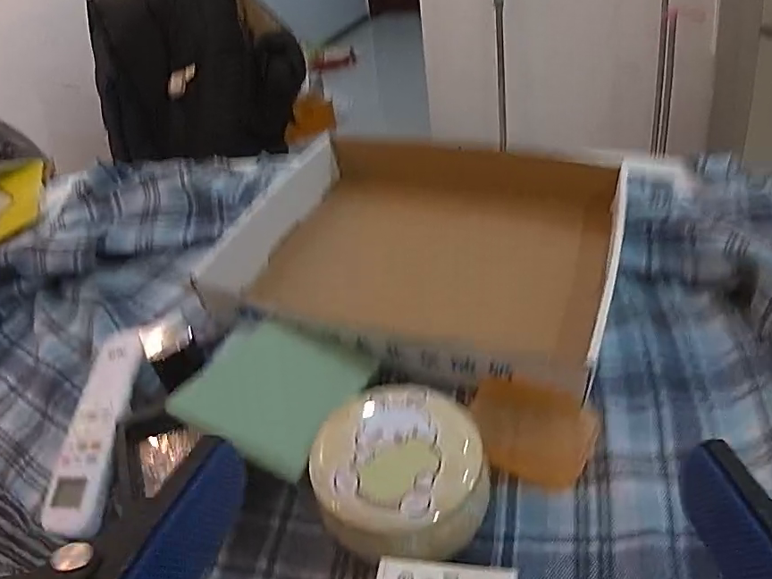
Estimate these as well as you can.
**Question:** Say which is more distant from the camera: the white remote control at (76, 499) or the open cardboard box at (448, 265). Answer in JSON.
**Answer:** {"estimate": "open cardboard box"}

